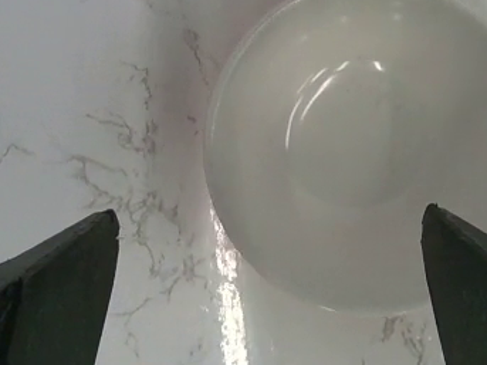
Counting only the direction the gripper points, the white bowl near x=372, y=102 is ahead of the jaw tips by 0.092 metres.
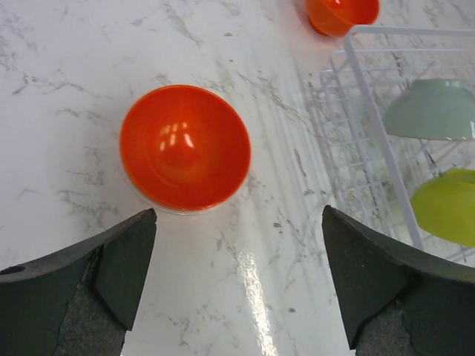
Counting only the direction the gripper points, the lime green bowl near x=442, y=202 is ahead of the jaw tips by 0.100 metres.
